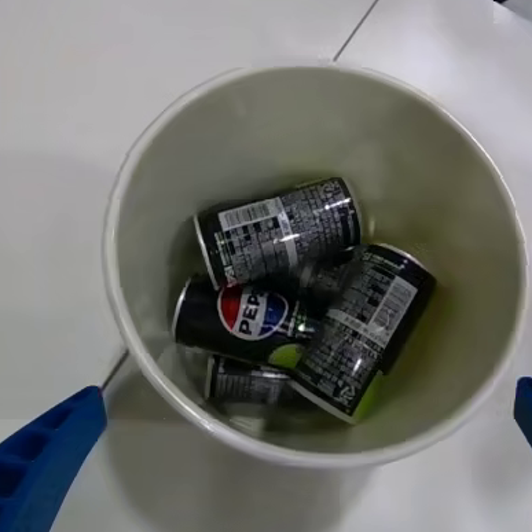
[INFO] object length the can: 4.2in
[INFO] estimated width of the can: 2.0in
